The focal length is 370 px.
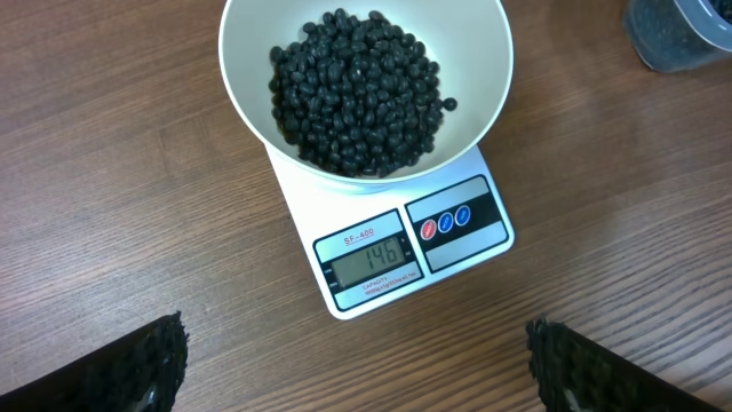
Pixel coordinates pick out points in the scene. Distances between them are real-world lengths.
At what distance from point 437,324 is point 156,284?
21.5 cm

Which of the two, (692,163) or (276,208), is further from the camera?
(692,163)

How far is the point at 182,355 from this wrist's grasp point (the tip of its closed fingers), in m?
0.047

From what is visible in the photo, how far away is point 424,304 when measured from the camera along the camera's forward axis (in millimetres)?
287

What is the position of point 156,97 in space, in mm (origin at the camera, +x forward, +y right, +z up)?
(302, -173, 90)

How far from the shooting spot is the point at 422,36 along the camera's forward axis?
0.278m

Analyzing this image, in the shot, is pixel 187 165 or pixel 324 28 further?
pixel 187 165

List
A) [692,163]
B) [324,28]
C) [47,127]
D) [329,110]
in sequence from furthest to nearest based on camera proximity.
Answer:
[692,163] → [47,127] → [324,28] → [329,110]

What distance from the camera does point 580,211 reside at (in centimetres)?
31.0

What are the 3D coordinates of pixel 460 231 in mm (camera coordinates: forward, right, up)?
(280, 70, -19)

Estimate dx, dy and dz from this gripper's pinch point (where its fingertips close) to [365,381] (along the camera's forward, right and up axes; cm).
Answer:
(17.9, 0.0, -9.6)

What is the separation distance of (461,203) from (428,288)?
2.81 inches

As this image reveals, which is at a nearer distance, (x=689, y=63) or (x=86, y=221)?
(x=86, y=221)

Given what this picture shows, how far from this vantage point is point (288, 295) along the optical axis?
281 millimetres

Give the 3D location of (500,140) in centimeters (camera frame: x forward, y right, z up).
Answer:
(31.6, 11.3, 5.7)

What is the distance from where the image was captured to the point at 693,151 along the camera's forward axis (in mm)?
327

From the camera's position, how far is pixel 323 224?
0.885 ft

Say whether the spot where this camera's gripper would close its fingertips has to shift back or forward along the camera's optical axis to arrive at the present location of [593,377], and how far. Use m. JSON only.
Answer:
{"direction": "back", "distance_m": 0.021}

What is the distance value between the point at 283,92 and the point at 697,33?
1.008ft

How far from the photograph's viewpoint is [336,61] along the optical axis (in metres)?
0.251

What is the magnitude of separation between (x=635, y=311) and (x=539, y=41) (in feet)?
0.809

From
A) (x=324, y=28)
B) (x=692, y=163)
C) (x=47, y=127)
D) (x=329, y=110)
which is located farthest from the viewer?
(x=692, y=163)

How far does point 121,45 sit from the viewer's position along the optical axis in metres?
0.309

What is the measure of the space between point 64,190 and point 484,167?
325 millimetres

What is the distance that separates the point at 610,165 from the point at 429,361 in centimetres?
22.7

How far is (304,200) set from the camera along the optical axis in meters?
0.271

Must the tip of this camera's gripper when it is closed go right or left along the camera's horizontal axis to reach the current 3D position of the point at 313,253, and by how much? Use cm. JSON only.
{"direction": "left", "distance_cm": 3.7}
